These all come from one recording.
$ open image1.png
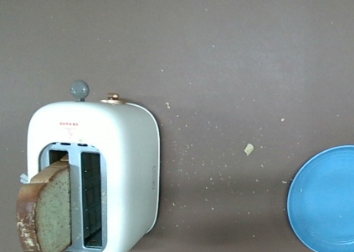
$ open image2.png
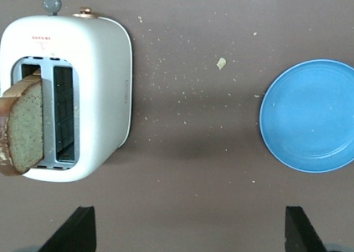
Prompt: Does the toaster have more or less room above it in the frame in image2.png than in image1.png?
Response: Less.

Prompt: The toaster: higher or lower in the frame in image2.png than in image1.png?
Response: Higher.

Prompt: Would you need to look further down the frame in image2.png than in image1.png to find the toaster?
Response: No.

